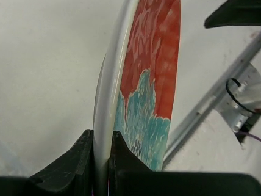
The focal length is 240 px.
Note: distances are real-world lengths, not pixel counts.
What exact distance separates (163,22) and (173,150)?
377mm

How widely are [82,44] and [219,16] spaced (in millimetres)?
285

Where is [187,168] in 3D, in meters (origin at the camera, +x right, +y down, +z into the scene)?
(0.130, 0.160, 0.544)

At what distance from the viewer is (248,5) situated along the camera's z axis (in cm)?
28.4

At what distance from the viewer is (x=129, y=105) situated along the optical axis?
7.23 inches

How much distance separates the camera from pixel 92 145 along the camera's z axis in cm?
11.7

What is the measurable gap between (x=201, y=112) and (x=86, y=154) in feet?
1.746

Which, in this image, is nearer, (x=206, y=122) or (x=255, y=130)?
(x=206, y=122)

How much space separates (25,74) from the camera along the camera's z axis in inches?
16.83

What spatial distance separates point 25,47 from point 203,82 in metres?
0.426

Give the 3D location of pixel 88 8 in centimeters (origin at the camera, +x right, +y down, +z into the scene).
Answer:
(-9.0, -19.1, 51.2)

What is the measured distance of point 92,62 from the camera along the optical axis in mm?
493

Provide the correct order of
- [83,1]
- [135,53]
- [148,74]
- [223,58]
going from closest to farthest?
1. [135,53]
2. [148,74]
3. [83,1]
4. [223,58]

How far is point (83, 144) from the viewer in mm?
115

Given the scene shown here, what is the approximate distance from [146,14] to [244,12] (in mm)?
167

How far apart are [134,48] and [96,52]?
33.6cm

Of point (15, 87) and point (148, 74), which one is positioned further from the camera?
point (15, 87)

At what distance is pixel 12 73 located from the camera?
0.418 meters

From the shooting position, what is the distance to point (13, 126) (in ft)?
1.319

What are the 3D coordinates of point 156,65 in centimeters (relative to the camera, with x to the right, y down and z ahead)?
(2.5, -3.2, 23.5)

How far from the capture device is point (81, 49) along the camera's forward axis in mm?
487

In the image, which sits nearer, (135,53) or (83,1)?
(135,53)

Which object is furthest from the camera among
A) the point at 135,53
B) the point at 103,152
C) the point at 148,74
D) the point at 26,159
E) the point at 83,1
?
the point at 83,1
